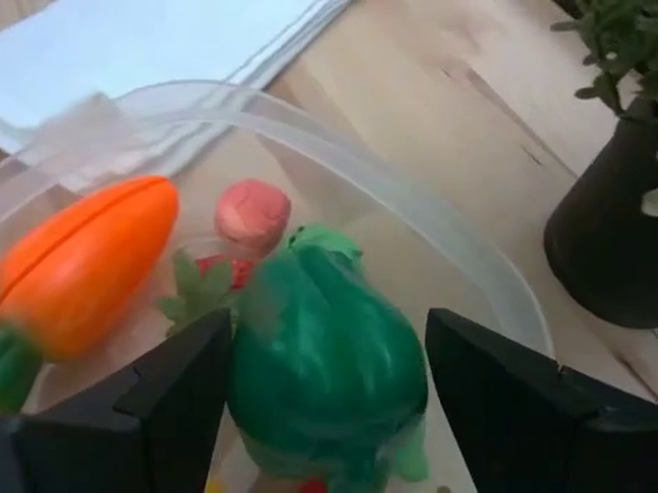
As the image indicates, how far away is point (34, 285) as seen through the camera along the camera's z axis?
0.389 feet

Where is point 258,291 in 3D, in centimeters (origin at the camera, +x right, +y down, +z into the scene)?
(-1.7, 1.1, 10.9)

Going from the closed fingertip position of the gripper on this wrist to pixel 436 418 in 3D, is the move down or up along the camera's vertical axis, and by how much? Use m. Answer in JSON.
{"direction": "down", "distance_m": 0.042}

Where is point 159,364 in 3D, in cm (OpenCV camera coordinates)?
(-2.8, 2.0, 7.1)

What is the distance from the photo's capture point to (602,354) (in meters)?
0.19

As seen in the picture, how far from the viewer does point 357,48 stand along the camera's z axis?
0.25m

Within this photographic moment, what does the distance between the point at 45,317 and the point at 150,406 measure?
81mm

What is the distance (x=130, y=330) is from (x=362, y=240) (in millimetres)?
99

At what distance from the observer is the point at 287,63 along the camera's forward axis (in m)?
0.24

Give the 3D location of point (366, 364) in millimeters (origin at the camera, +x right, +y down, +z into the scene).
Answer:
(8, 24, 92)

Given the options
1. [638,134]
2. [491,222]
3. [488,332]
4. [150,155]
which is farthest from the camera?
[491,222]

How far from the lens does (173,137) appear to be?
0.601 ft

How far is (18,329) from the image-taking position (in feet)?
0.38

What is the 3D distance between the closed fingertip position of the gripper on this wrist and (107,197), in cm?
8.6

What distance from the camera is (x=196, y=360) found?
0.07 m

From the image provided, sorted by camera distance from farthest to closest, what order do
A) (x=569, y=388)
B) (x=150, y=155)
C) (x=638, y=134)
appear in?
(x=150, y=155) > (x=638, y=134) > (x=569, y=388)

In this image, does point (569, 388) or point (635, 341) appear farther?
point (635, 341)

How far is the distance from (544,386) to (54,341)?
0.399ft

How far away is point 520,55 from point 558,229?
0.430 feet

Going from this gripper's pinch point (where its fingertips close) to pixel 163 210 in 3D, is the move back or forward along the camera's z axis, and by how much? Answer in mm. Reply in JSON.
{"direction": "forward", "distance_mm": 39}

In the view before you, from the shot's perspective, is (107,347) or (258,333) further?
(107,347)

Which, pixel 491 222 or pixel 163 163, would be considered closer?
pixel 163 163

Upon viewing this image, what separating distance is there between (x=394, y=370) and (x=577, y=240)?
5.03 inches

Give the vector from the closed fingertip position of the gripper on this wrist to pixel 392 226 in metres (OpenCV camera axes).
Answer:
(0.027, -0.028, 0.089)

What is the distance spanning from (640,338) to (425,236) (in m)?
0.10

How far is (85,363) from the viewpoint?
14.7 cm

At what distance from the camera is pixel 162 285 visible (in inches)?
6.48
